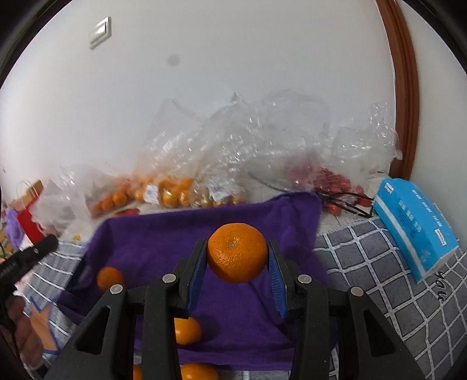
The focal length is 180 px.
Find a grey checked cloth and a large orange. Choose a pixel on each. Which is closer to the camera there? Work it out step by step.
Grey checked cloth: at (360, 255), depth ≈ 18.7 cm
Large orange: at (237, 248), depth ≈ 10.2 cm
Compare the depths: 10.2 < 18.7
Closer: large orange
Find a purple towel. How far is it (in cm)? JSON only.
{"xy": [245, 334], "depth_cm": 13.8}
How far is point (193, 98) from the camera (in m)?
0.345
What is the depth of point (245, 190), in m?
0.309
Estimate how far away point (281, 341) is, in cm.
12.2
